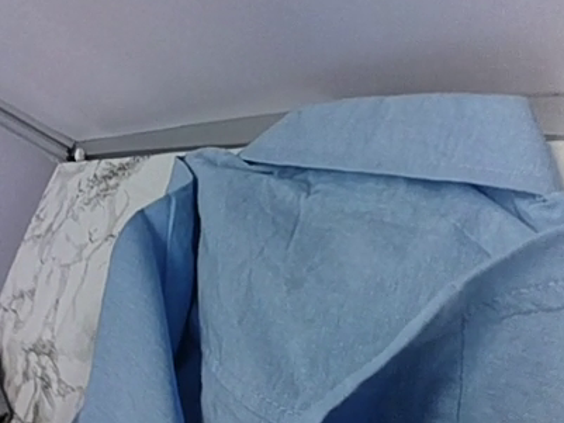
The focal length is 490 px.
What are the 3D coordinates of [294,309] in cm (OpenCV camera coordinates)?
(0.5, 3.5, 16.8)

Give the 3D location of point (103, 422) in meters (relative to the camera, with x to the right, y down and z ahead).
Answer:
(-0.087, 0.103, 0.211)

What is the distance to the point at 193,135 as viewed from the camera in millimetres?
361

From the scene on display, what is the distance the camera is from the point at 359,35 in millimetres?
191

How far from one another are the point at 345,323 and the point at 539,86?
4.59 inches

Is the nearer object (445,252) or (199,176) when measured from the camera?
(445,252)

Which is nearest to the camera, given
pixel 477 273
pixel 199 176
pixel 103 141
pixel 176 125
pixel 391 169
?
pixel 477 273

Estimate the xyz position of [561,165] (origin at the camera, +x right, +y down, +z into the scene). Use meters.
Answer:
(0.095, -0.016, 0.146)

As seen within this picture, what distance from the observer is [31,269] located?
50.7cm

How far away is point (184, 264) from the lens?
226 millimetres

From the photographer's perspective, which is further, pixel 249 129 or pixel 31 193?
pixel 31 193

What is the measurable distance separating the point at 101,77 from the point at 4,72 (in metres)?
0.19

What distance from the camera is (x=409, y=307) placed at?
0.14 m

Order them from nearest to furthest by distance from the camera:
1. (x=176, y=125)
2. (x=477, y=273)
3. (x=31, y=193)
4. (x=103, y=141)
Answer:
1. (x=477, y=273)
2. (x=176, y=125)
3. (x=103, y=141)
4. (x=31, y=193)

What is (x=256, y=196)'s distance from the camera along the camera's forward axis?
8.24 inches

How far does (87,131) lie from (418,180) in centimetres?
49.6

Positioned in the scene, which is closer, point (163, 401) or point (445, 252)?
point (445, 252)

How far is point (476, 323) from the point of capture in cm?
12.3

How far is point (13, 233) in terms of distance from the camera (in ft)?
2.10

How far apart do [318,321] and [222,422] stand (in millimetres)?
58

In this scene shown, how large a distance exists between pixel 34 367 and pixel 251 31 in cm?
34.7

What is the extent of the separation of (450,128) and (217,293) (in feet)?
0.37

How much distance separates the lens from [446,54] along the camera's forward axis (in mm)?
177
